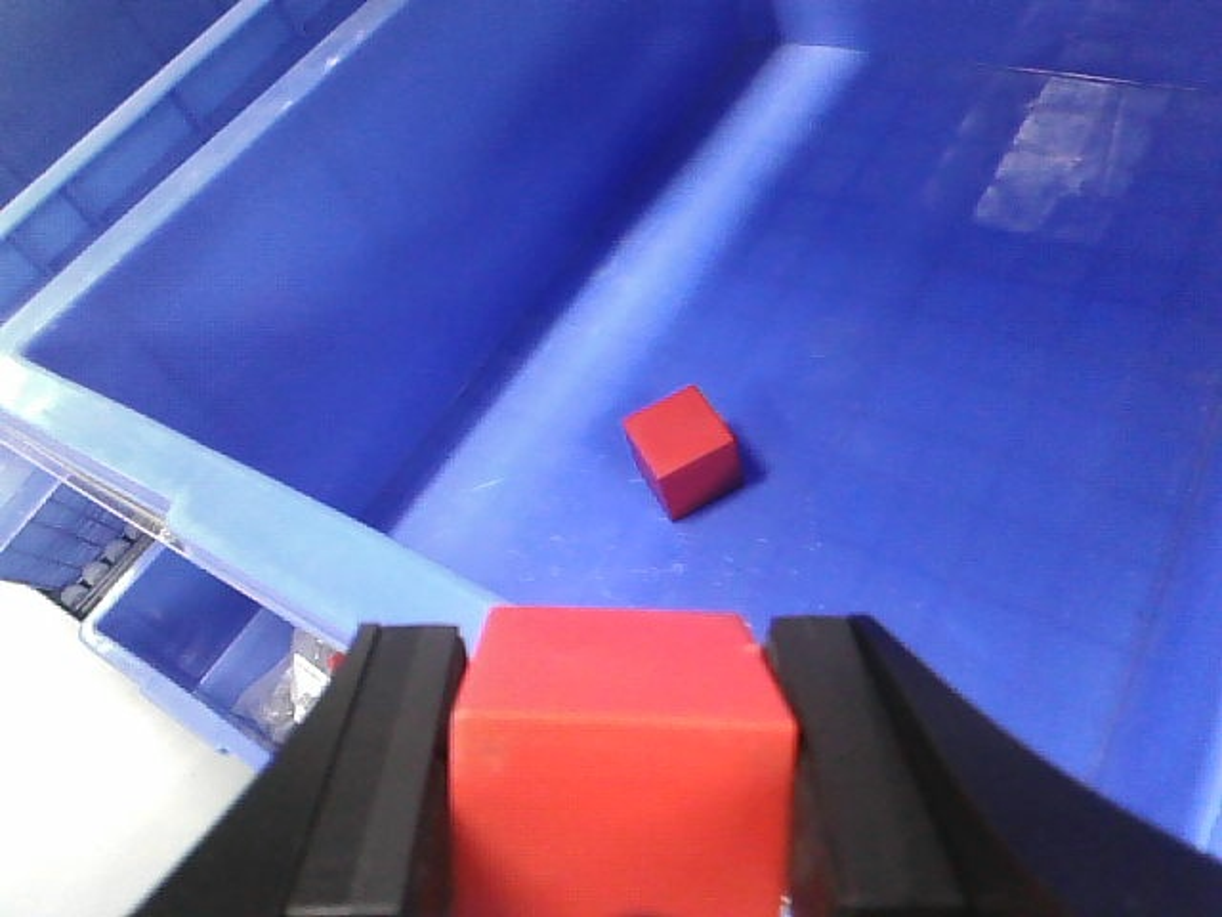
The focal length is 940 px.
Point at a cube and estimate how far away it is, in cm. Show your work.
Position in the image: (625, 740)
Endpoints: (451, 762), (793, 762)
Apparent size = 793 - 451 = 342 px
True size: about 3.2 cm
Distance = focal length * true size / apparent size = 940 * 3.2 / 342 = 8.8 cm
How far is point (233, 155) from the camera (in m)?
0.34
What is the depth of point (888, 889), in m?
0.07
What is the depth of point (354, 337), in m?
0.41
